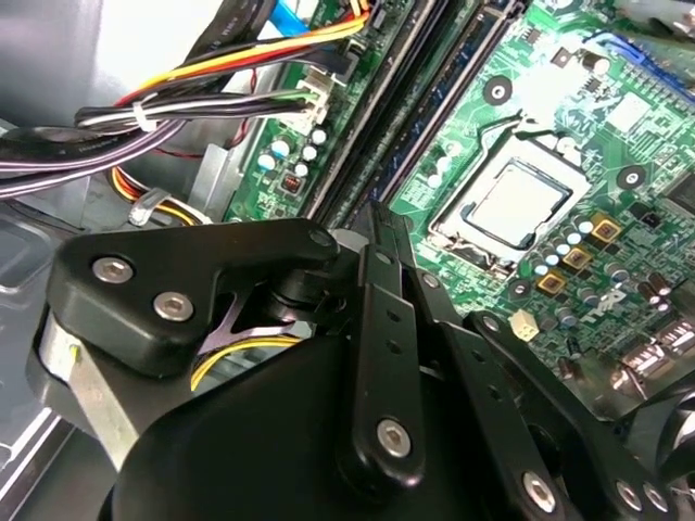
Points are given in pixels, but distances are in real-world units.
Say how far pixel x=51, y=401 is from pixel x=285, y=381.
0.046 metres.
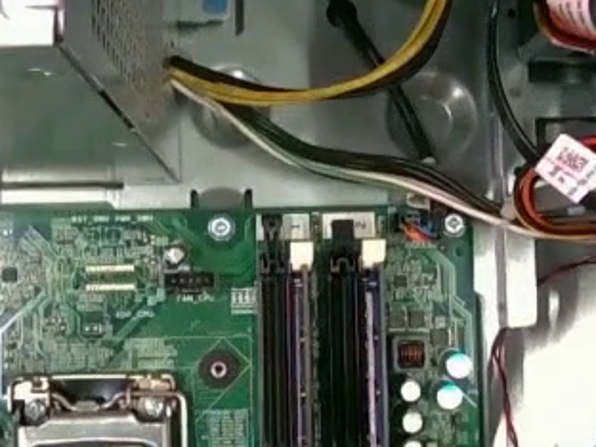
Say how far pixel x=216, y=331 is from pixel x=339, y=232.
0.049 metres.
